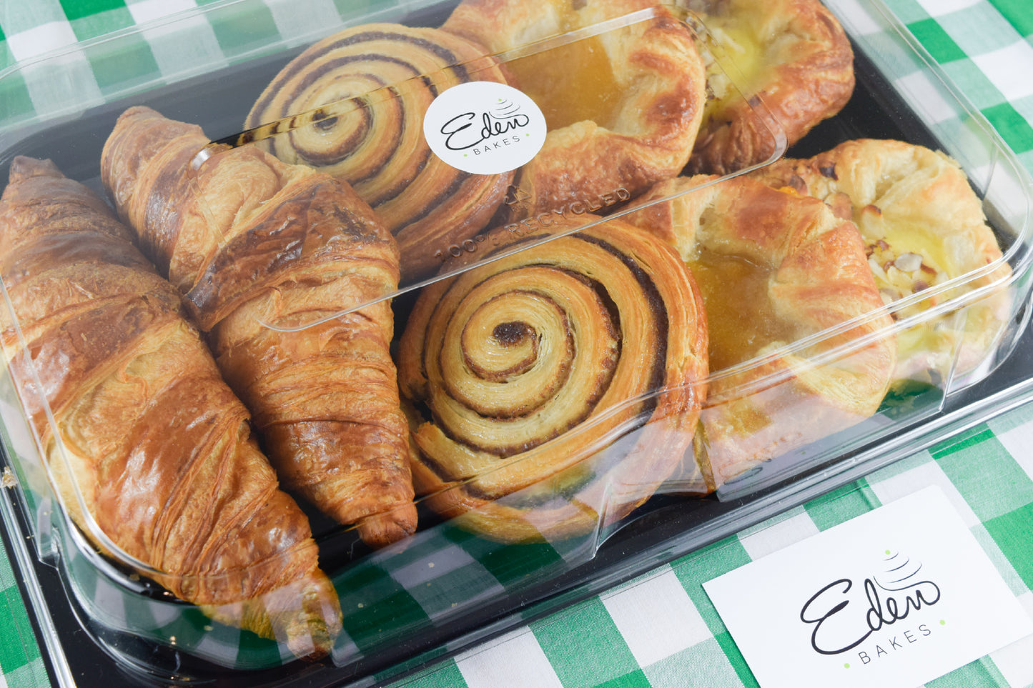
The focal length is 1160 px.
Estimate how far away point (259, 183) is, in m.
0.343
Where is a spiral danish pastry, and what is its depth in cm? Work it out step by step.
Position in the image: (556, 382)
Edge pixels: (432, 506), (680, 261)
Size in the image = √((680 - 432)² + (506 - 261)²) = 349 px
True size ≈ 10.1 cm
Distance from the camera = focal length × true size / size in the image = 1160 × 10.1 / 349 = 33.6 cm
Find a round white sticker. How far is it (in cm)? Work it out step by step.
Position in the image: (485, 127)
Edge pixels: (424, 123), (545, 131)
Size in the image = √((545 - 424)² + (131 - 123)²) = 121 px
True size ≈ 3.8 cm
Distance from the camera = focal length × true size / size in the image = 1160 × 3.8 / 121 = 36.4 cm
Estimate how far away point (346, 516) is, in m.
0.320
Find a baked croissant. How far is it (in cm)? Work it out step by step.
Position in the image: (275, 291)
Edge pixels: (145, 108), (411, 532)
Size in the image = √((411 - 145)² + (532 - 108)²) = 501 px
True size ≈ 14.2 cm
Distance from the camera = focal length × true size / size in the image = 1160 × 14.2 / 501 = 32.9 cm
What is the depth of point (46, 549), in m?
0.342
